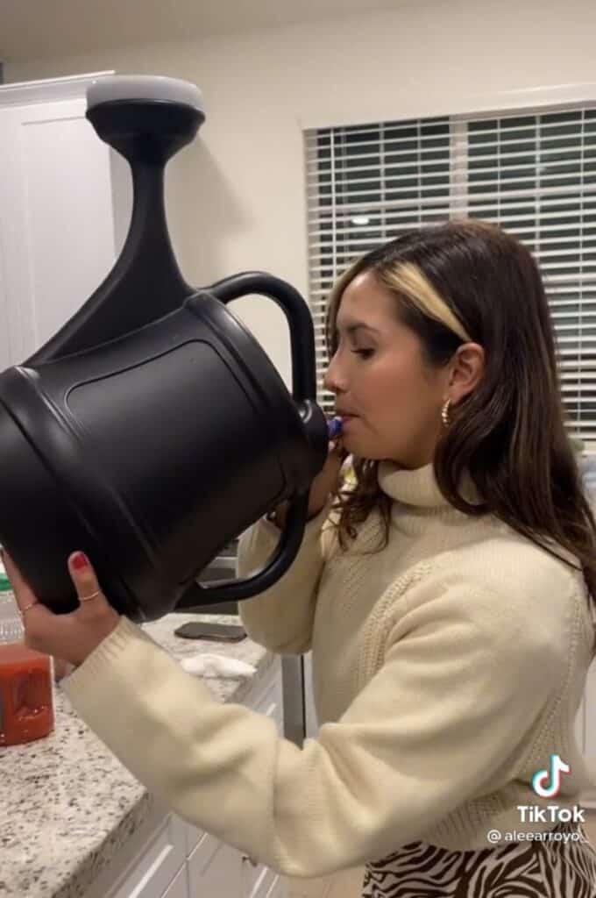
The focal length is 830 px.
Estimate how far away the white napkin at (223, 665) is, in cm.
132.9
